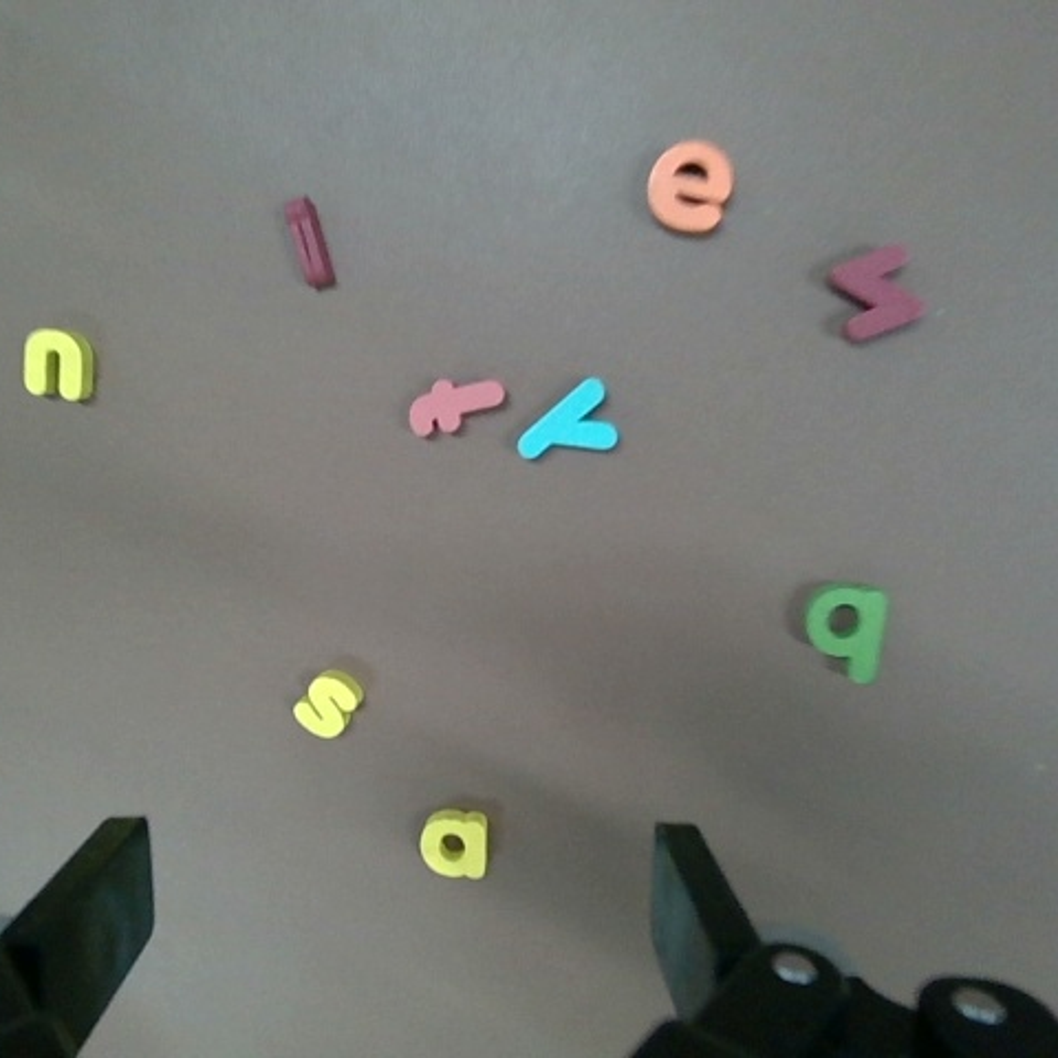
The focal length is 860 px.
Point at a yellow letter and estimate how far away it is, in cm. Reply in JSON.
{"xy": [452, 836], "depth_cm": 33.2}
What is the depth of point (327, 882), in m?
0.346
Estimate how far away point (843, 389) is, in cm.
27.5
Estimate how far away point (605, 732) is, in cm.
31.2
